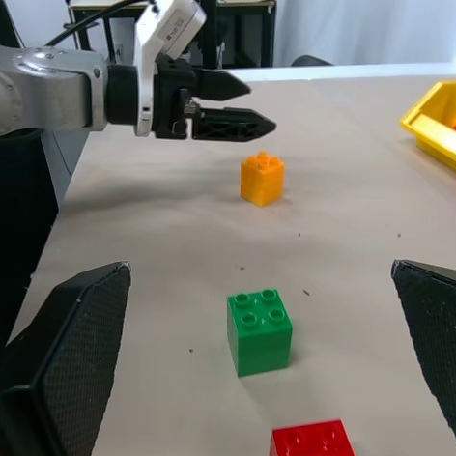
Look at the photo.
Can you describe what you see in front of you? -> I see a few colourful toy bricks on a table between my black gripper fingers, with another robot arm and part of a yellow container further back.
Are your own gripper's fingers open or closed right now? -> Wide open
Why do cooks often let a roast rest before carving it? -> Resting lets the juices settle back into the meat, so less runs out when it is carved.
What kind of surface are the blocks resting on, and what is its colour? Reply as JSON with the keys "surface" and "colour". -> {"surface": "tabletop", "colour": "beige"}
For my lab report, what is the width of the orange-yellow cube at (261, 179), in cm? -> In reality, the orange-yellow cube at (261, 179) is 4.2 centimetres wide.
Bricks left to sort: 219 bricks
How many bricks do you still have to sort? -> I still have 219 bricks to sort.
